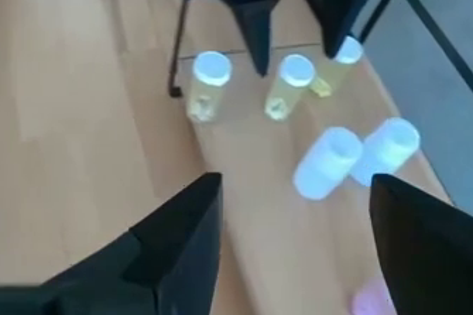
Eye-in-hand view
Operator: Is the white ribbed cap @ column 211, row 62 positioned to the left or right of the gripper in this frame? Answer in JSON.
Robot: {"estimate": "left"}
Operator: Looking at the image, does the pink bottle @ column 373, row 305 sit to the right of the end effector? Answer in JSON.
Robot: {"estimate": true}
Operator: How far should I advance the hand so its fingertips are level with the white ribbed cap @ column 211, row 62? In cm, please. Answer in JSON.
Robot: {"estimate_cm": 23.3}
Operator: what's the side-to-side gap from the fingers to the white bottle @ column 391, row 143
In cm, please. Answer in JSON. Count left as positive.
Robot: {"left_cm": -9.2}
